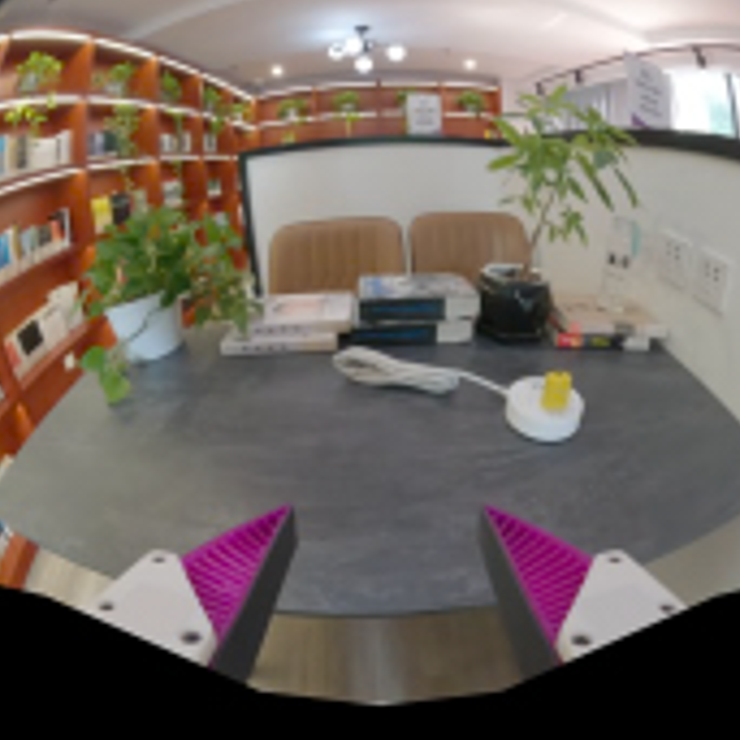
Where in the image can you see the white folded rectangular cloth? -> not in view
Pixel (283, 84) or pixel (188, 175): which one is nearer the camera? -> pixel (188, 175)
